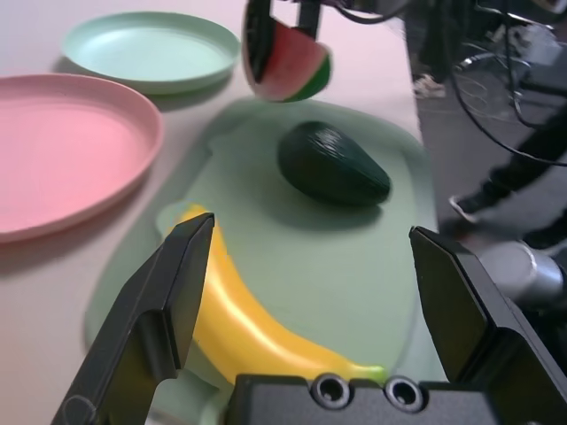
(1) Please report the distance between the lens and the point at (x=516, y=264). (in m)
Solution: 0.407 m.
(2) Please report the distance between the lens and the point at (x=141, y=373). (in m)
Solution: 0.077 m.
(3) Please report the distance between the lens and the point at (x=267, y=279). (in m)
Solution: 0.206 m.
